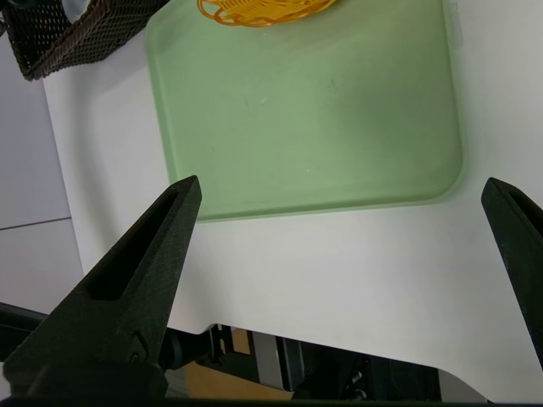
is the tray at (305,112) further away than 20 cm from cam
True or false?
true

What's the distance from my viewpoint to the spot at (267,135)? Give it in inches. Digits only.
15.3

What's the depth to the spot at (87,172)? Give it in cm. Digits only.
72.5

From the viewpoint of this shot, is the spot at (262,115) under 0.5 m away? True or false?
true

